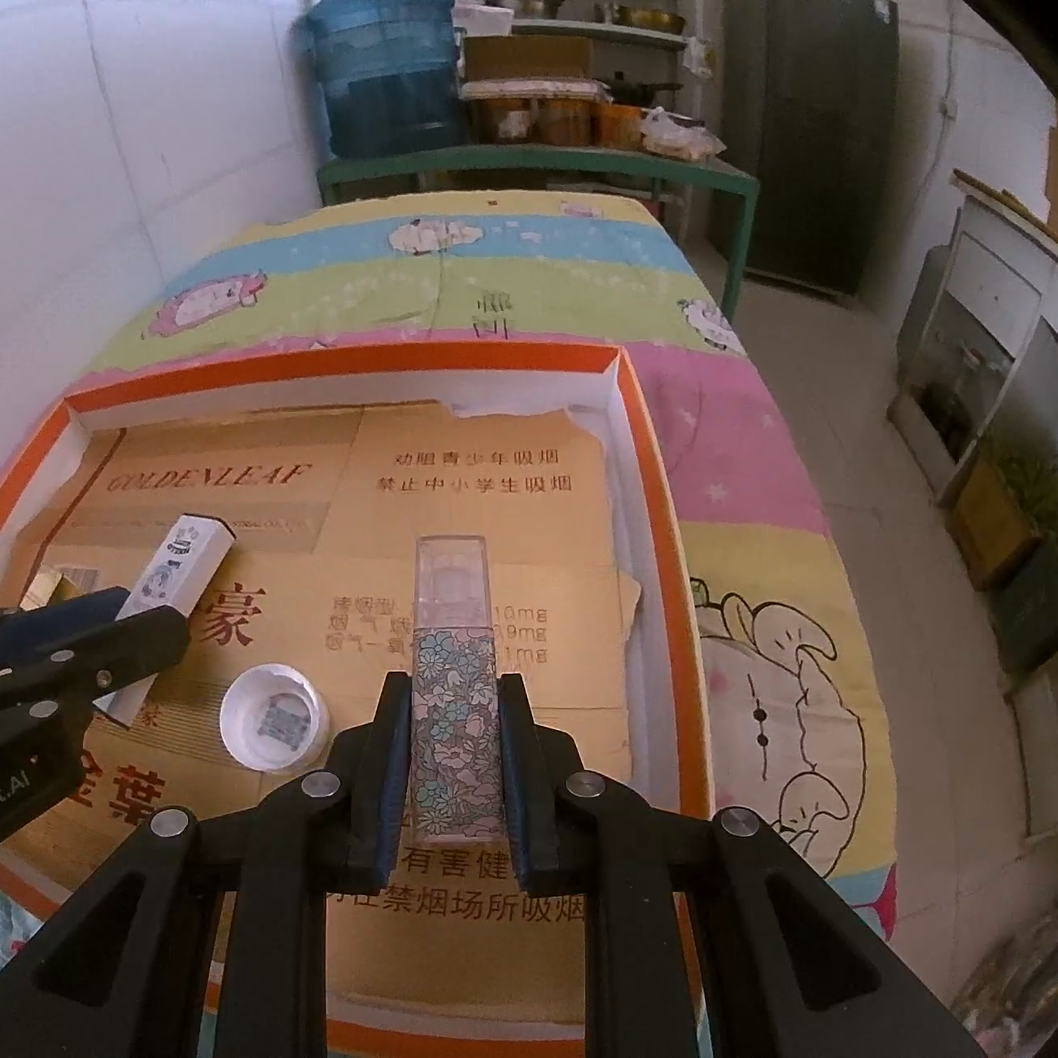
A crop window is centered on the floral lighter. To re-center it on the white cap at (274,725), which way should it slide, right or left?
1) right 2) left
2
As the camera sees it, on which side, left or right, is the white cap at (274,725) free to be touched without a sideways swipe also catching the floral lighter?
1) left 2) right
1
